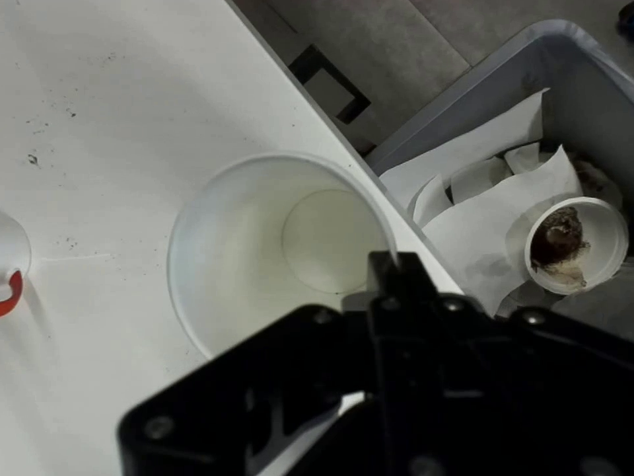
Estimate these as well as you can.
The front-to-back separation from the surface at <611, 134> back to the surface at <341, 28> is 591 millimetres.
The front-to-back separation from the surface at <363, 405> back to the surface at <14, 217> is 375 millimetres.
The front-to-back separation from the surface at <247, 102> back to the surface at <10, 418> is 101 millimetres.
